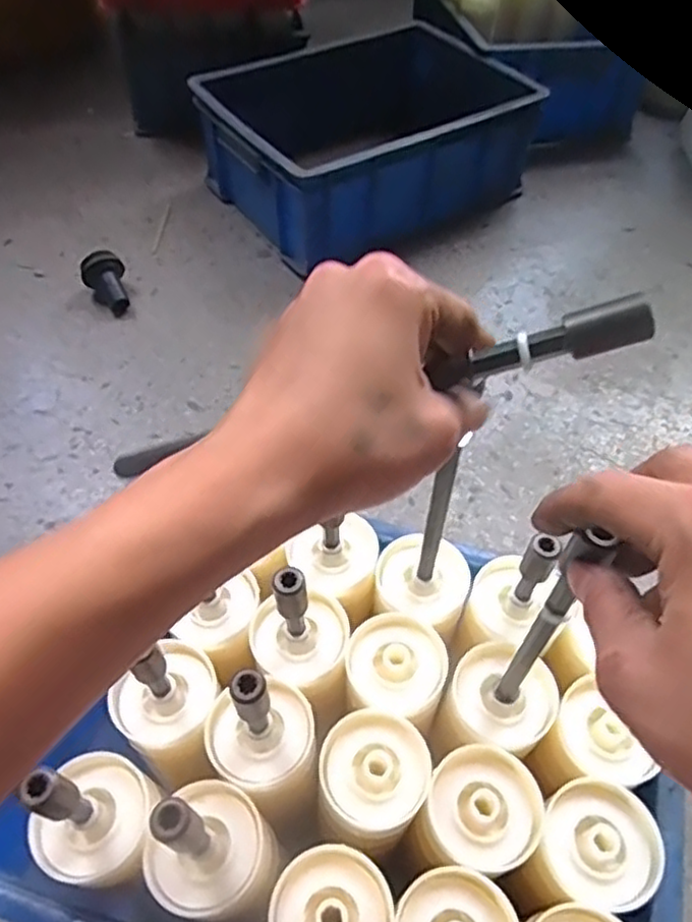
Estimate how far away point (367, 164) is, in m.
0.91
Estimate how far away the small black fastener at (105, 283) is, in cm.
85.0
